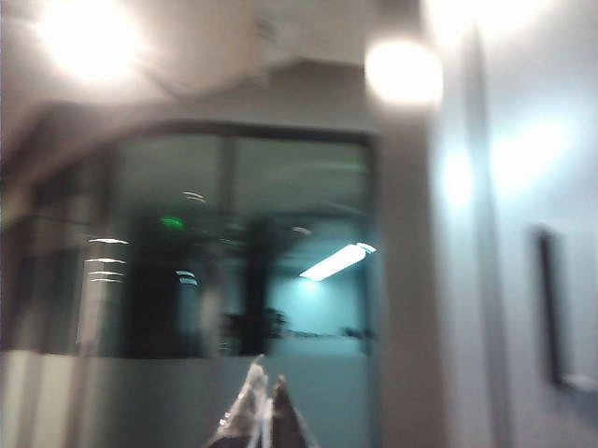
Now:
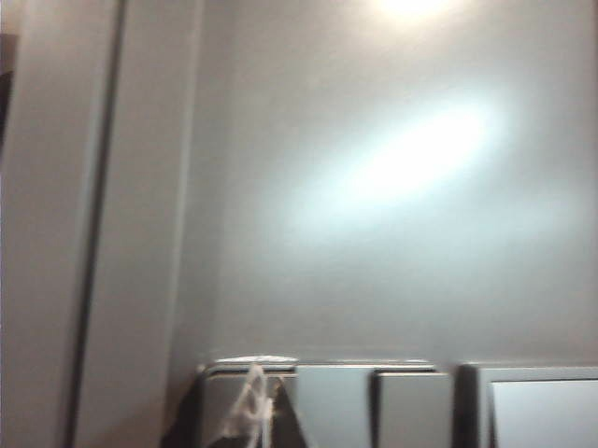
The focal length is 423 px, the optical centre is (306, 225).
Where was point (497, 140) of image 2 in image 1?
out of view
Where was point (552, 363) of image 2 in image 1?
out of view
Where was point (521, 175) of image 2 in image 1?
out of view
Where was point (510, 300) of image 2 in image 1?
out of view
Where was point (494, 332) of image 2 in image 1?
out of view
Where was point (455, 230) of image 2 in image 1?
out of view
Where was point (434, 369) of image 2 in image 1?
out of view
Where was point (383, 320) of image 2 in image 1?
out of view
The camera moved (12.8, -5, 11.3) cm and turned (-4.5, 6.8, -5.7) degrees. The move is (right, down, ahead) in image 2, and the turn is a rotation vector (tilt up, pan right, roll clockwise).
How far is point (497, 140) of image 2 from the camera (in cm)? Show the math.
Same point in image 1: out of view, so can't triangulate
Depth ~ 19.9 cm
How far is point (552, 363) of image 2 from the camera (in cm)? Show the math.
Same point in image 1: out of view, so can't triangulate
Depth ~ 19.1 cm
